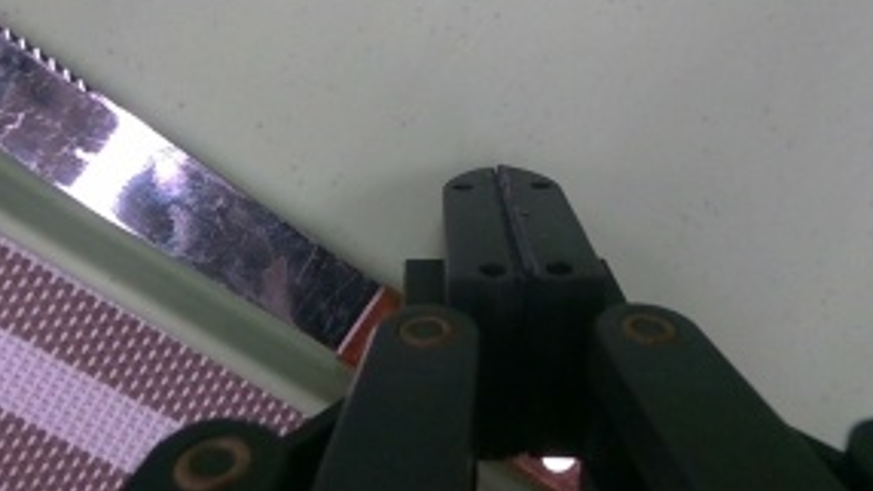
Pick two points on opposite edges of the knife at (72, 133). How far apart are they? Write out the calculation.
Real size ≈ 1.6 cm
Endpoints: (44, 178), (97, 96)
Size in the image = √((97 − 44)² + (178 − 96)²) = 98 px
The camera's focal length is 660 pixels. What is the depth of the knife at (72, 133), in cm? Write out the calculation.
Distance from the camera = focal length × real size ÷ size in the image = 660 × 1.6 ÷ 98 = 10.8 cm
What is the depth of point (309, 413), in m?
0.091
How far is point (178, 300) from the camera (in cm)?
10.6
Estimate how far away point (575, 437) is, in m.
0.080
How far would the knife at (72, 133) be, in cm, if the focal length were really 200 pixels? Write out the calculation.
Distance from the camera = focal length × real size ÷ size in the image = 200 × 1.6 ÷ 98 = 3.3 cm
